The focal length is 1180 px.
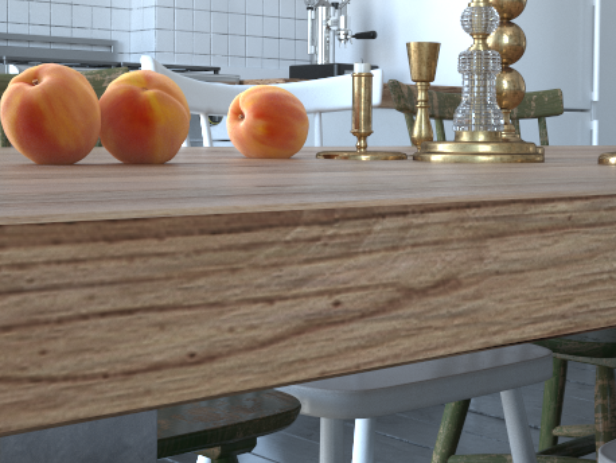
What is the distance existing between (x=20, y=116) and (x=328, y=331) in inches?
24.6

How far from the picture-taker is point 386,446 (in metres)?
2.82

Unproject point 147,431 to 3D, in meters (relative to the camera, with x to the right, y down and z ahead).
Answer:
(-0.07, 0.09, 0.56)

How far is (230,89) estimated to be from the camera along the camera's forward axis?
1815 mm

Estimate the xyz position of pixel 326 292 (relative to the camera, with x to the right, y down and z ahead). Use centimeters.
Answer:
(1, 2, 42)

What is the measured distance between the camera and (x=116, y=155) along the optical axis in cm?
105

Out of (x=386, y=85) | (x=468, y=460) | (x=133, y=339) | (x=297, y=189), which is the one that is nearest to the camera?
(x=133, y=339)

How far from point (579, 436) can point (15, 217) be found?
1925 mm

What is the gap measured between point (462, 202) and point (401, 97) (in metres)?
1.48

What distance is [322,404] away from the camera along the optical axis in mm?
1394

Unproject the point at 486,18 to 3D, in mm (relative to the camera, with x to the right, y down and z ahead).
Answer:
(188, -224, 1234)

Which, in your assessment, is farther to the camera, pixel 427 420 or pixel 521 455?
pixel 427 420

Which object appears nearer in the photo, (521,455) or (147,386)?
(147,386)

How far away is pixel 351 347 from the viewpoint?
433 millimetres

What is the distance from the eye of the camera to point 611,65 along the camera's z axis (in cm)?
425

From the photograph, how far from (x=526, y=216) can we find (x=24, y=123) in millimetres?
596

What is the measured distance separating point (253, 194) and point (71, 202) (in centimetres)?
9

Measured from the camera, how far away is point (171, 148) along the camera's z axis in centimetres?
105

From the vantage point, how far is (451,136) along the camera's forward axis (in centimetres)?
361

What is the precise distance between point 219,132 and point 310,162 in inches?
83.6

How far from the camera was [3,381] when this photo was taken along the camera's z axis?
344 millimetres

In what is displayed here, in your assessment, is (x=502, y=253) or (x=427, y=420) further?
(x=427, y=420)

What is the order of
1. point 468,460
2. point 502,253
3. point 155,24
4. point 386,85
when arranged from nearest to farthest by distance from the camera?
point 502,253, point 468,460, point 386,85, point 155,24
